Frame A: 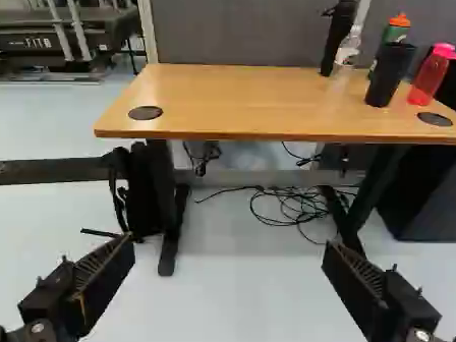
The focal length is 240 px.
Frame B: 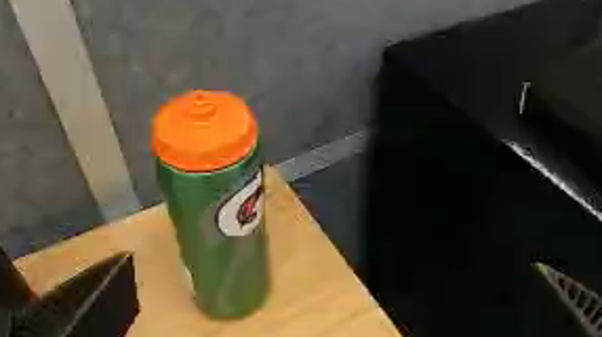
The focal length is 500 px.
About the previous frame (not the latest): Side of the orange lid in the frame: right.
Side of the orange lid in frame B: left.
